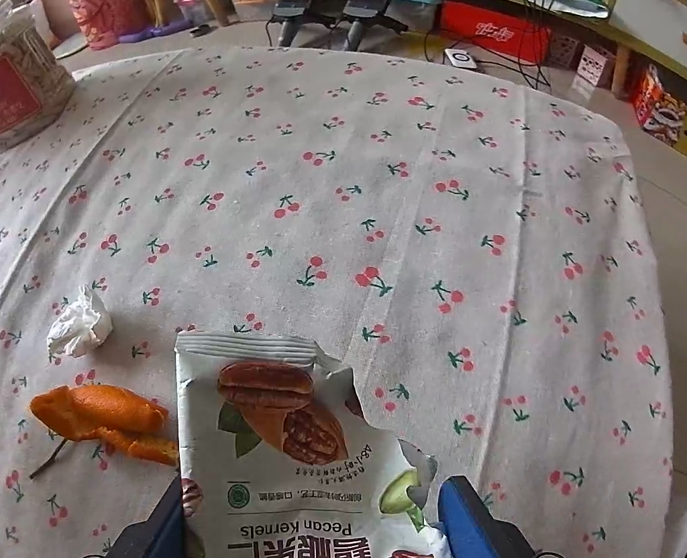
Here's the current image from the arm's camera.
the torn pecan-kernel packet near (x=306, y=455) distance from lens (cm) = 9.8
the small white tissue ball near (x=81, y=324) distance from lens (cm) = 17.5
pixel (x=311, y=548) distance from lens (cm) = 8.1
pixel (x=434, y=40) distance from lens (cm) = 92.8
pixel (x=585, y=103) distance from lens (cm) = 81.9
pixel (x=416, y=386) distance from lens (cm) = 16.9
